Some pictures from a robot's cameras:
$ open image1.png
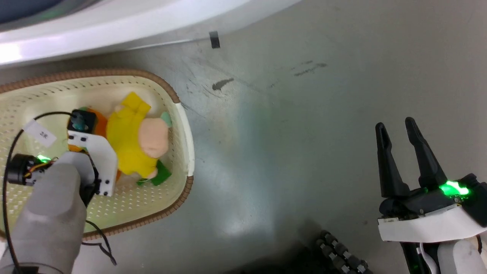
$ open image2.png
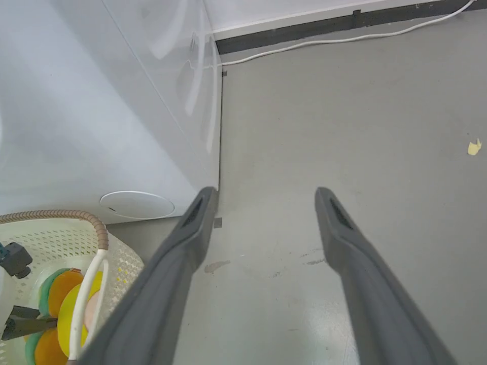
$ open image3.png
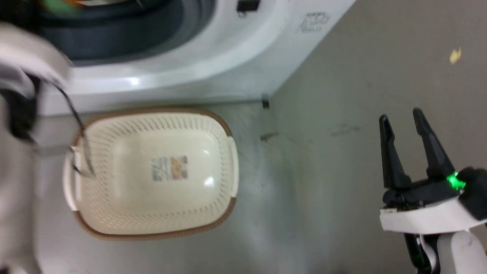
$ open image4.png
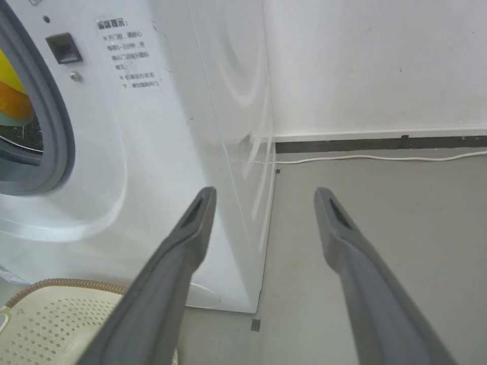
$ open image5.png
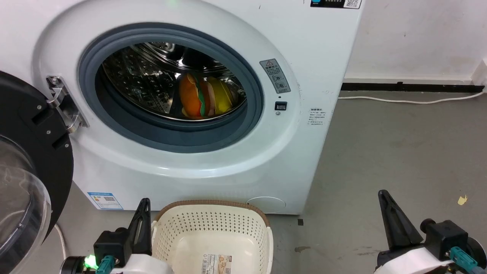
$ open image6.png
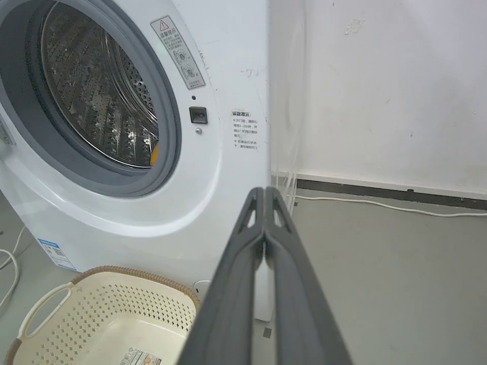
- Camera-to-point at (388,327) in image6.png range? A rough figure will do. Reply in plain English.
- By my estimate, the point at (388,327) in image6.png is 21 inches from the camera.
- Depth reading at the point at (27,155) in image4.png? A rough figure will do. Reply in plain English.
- Looking through the camera, the point at (27,155) in image4.png is about 17 inches away.
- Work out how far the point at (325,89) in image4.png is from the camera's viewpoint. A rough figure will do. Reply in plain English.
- The camera depth at the point at (325,89) in image4.png is 26 inches.
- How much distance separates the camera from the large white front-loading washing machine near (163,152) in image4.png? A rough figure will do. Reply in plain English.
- Looking through the camera, the large white front-loading washing machine near (163,152) in image4.png is about 10 inches away.
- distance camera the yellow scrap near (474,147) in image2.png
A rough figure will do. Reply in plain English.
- The camera sees the yellow scrap near (474,147) in image2.png at a depth of 19 inches.
